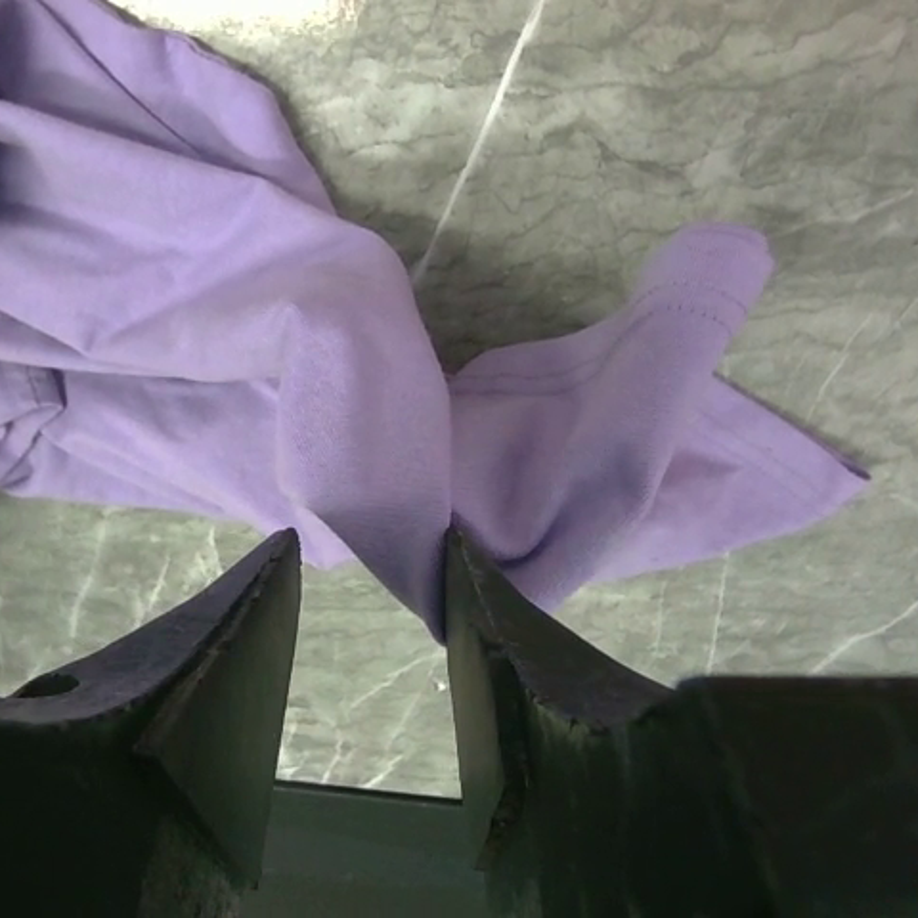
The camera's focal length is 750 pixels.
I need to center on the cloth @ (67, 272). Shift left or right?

left

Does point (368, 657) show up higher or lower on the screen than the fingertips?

lower

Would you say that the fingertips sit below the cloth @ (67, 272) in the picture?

yes

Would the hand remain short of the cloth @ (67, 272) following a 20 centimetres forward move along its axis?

no

